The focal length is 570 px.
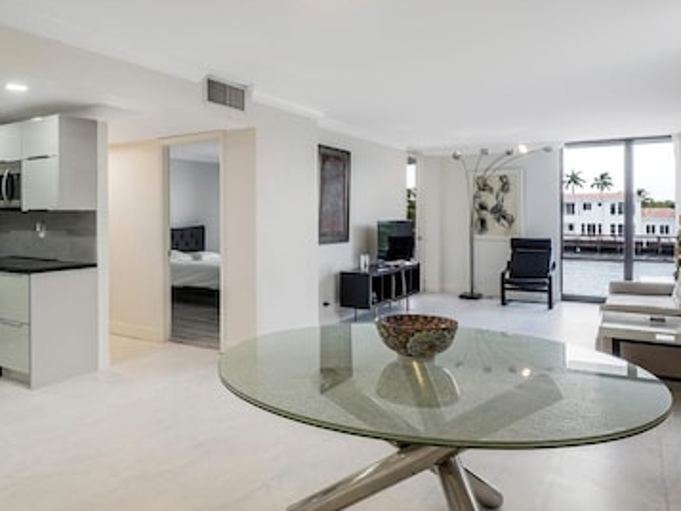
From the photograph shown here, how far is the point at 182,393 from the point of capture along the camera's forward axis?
3915 mm

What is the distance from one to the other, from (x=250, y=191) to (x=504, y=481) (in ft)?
9.76

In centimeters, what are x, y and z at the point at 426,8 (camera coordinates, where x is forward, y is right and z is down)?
(291, 42, -126)

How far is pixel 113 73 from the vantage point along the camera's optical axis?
327 centimetres

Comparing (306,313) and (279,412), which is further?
(306,313)

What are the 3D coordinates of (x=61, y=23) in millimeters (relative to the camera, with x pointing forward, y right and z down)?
(2788, -1482, -1233)

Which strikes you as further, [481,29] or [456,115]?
[456,115]

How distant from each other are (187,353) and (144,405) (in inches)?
54.1

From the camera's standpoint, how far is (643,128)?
7.42 meters

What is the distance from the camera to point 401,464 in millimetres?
2160

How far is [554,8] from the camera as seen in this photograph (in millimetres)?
3016

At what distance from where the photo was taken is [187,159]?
852 cm

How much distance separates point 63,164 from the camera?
406cm

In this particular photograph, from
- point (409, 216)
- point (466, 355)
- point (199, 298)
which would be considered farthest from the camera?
point (409, 216)

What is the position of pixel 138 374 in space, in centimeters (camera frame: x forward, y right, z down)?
(432, -159, 93)

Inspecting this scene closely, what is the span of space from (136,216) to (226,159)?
1348 mm

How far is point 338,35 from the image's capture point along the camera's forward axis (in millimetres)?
3297

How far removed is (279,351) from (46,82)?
6.61ft

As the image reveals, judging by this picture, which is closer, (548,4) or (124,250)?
(548,4)

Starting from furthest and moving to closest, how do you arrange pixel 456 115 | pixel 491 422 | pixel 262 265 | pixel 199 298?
pixel 199 298 → pixel 456 115 → pixel 262 265 → pixel 491 422

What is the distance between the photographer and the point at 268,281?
5.00 m

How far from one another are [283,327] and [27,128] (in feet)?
9.11

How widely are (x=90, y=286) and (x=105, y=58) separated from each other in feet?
6.14
